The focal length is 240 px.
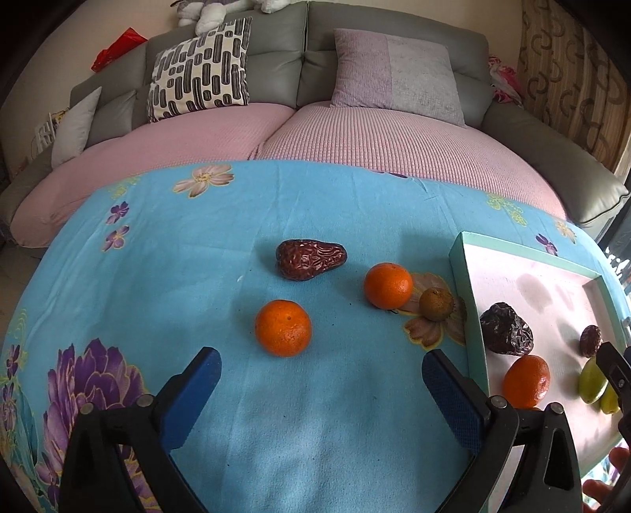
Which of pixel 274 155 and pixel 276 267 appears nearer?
pixel 276 267

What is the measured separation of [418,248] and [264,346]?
0.164 m

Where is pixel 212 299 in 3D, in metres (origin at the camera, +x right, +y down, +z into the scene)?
(-0.083, 0.016, 0.174)

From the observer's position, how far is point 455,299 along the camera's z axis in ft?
0.596

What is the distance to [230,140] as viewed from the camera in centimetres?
40.8

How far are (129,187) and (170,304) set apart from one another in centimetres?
26.6

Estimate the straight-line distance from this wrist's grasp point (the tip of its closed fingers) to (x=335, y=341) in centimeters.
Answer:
3.1

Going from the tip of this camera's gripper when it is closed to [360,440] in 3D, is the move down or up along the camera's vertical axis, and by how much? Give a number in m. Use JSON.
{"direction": "down", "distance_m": 0.059}

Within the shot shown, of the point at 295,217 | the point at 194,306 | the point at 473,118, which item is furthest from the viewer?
the point at 473,118

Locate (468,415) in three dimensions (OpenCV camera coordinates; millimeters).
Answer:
(52, 48, 63)

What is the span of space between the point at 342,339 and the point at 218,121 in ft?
1.966

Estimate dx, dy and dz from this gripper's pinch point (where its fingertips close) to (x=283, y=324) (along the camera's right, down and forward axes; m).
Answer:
(-0.021, -0.008, 0.007)

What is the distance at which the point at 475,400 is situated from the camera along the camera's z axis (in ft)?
0.212

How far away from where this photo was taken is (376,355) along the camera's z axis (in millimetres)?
152

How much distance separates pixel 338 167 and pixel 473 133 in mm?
542

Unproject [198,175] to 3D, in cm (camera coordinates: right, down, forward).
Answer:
(-16.8, -14.4, 28.6)

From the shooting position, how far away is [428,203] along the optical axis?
10.21 inches

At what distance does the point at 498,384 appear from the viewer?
13.0 centimetres

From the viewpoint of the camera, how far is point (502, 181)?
1.132 ft

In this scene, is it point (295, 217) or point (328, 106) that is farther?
point (328, 106)

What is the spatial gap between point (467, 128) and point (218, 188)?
0.726 meters

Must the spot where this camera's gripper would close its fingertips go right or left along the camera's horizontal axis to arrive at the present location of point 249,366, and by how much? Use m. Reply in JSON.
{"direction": "left", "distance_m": 0.045}

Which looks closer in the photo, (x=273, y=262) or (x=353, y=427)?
(x=353, y=427)

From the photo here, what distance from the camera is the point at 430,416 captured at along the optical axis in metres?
0.124

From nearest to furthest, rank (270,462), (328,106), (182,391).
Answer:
(182,391) < (270,462) < (328,106)

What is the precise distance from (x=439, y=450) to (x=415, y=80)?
0.785m

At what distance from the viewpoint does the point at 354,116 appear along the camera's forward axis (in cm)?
46.9
